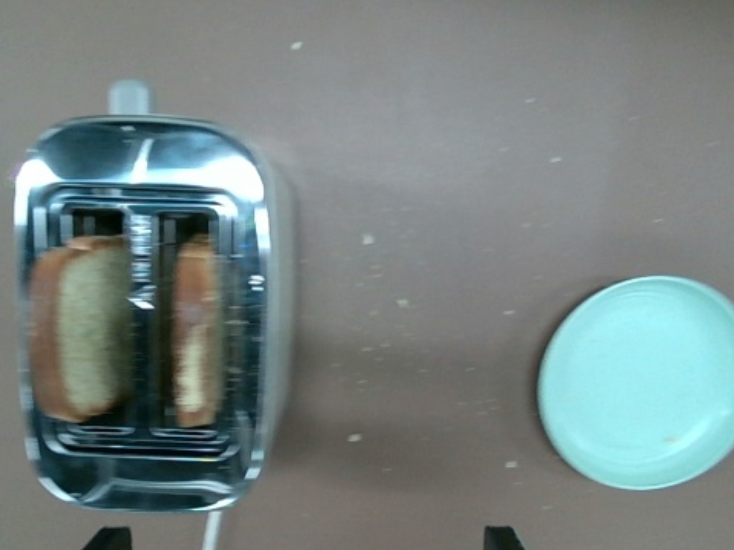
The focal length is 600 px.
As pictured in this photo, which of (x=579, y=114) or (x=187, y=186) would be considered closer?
(x=187, y=186)

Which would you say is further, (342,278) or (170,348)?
(342,278)

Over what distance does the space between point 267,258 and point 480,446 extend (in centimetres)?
31.1

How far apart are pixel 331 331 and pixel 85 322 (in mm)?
246

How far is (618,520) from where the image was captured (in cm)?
56.6

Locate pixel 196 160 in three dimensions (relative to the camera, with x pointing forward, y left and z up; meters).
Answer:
(0.347, 0.099, 0.066)

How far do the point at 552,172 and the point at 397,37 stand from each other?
0.588 feet

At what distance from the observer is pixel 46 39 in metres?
0.512

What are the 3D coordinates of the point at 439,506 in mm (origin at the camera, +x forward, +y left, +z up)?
(558, -69, -222)

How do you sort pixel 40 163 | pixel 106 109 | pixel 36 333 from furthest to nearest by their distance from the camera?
pixel 106 109 > pixel 40 163 > pixel 36 333

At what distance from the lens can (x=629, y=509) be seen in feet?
1.855

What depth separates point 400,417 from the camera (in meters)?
0.550

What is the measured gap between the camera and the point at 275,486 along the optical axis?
551 mm

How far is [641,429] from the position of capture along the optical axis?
0.554 m

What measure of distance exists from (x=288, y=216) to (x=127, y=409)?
0.706 ft

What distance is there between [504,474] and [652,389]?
0.516 feet

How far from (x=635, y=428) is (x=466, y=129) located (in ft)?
1.042

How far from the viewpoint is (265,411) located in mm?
368

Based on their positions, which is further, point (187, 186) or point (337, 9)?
point (337, 9)

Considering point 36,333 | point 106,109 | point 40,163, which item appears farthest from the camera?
point 106,109

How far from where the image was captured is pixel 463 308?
54.5 centimetres

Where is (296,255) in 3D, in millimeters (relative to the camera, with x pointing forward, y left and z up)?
(534, 64, 17)

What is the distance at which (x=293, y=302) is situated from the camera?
1.757 feet
